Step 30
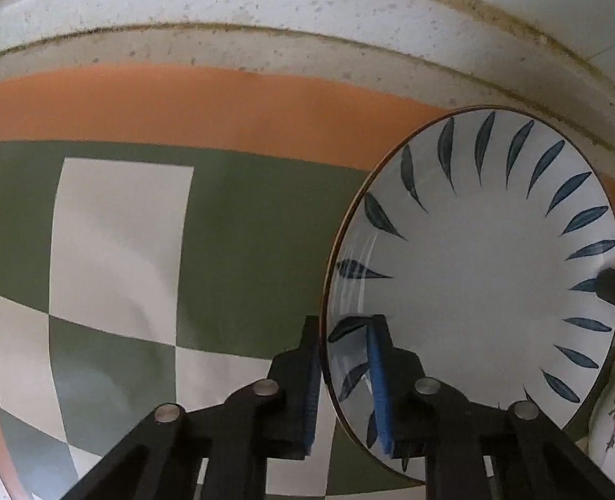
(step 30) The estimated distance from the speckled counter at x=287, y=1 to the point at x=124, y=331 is 17.1 cm.
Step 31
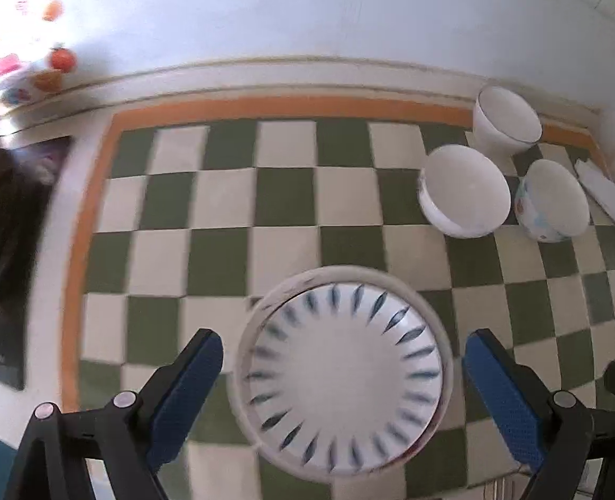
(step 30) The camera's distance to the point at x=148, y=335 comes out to 13.5 cm.
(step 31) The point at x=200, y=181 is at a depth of 38.4 cm.
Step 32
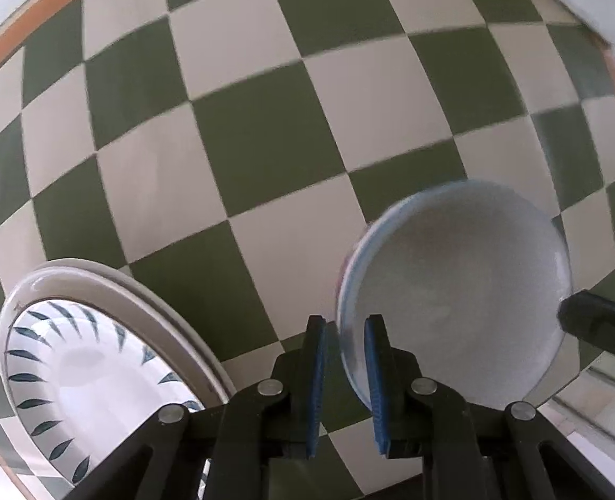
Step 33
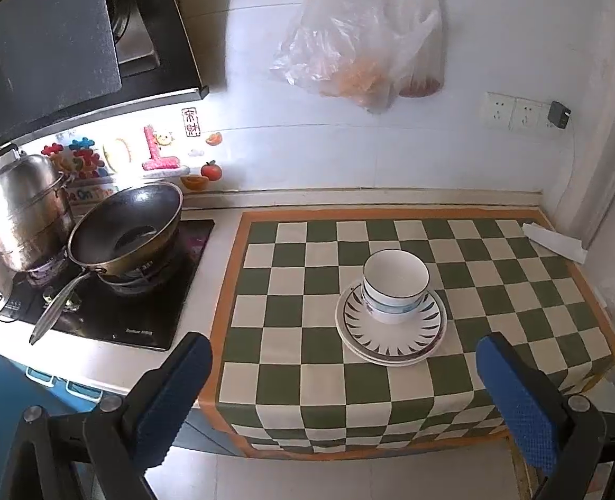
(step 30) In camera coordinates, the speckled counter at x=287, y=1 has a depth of 12.0 cm.
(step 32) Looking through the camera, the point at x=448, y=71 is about 18.2 cm away.
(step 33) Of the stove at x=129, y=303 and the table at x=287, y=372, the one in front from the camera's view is the table.
